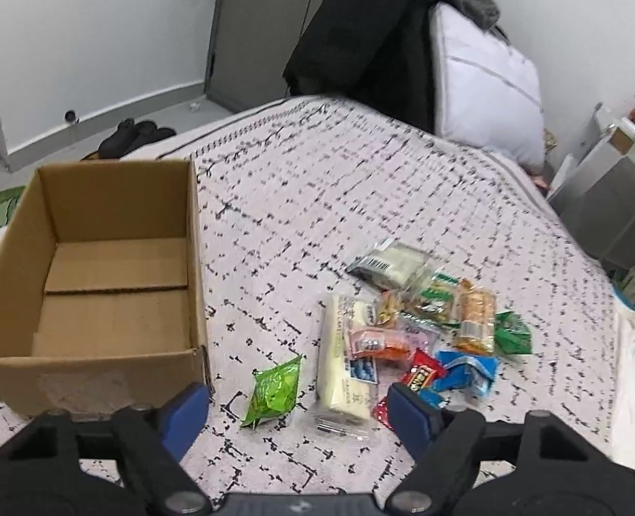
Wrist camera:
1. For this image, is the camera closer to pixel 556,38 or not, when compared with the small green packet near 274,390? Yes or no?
No
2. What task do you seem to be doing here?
Probably packing packets into a box
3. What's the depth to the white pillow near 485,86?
25 inches
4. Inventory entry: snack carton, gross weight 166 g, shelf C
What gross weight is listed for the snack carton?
166 g
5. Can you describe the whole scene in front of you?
You are looking down at a bed with a white cover printed with dark marks, where an open, empty cardboard box sits beside a pile of colourful packets. A white pillow and some dark fabric are at the far end of the bed. Your two gripper fingers with blue pads show at the bottom of the view.
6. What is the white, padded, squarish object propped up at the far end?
A pillow
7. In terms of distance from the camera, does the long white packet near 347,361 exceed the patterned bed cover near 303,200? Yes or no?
No
